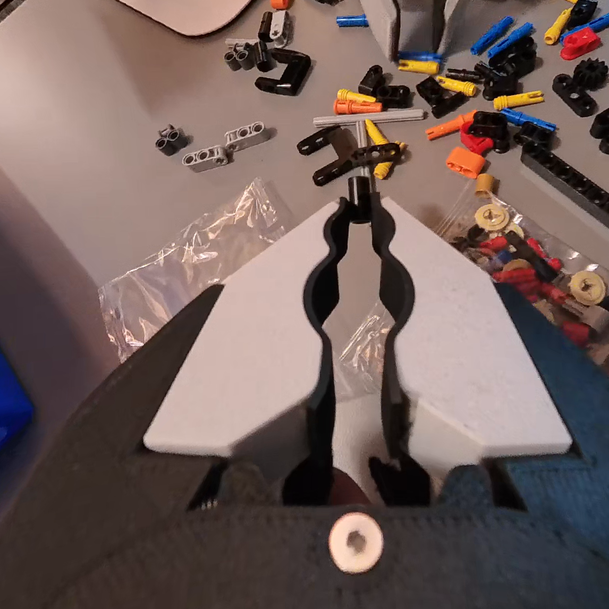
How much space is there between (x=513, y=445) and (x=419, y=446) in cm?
1.5

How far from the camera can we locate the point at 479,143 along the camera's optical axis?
0.557 ft

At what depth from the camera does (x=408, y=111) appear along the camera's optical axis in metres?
0.19

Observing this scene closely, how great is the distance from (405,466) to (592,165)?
0.457 ft

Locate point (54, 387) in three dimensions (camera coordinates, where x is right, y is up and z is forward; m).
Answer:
(-0.115, -0.036, 0.228)

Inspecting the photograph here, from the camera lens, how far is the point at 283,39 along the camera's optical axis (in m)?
0.23

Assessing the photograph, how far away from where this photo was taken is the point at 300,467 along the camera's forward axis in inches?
6.59

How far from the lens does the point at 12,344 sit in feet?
0.80

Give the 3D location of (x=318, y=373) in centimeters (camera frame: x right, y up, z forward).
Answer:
(0.3, -1.1, 7.7)

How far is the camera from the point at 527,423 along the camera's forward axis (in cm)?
6.5

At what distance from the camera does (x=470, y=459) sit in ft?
0.21

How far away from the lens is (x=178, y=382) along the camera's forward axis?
78 millimetres

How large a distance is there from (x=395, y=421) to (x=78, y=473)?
0.05 meters

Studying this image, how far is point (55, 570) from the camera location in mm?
59

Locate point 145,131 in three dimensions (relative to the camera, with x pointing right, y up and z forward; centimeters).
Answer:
(-9.1, 10.2, 25.2)
